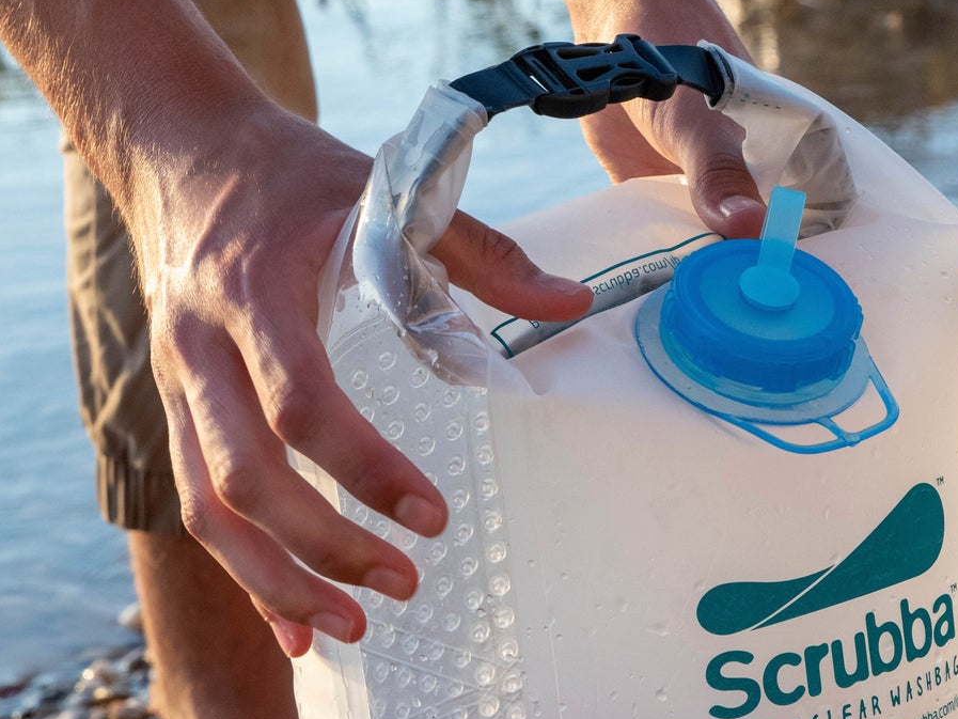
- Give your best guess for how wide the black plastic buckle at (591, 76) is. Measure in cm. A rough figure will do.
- 3 centimetres
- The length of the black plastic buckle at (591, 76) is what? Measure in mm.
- 115 millimetres
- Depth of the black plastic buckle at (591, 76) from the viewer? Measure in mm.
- 1094 millimetres
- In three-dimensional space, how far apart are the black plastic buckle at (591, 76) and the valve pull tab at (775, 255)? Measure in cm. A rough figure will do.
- 11 centimetres
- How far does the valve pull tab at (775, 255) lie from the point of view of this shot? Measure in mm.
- 1094 millimetres
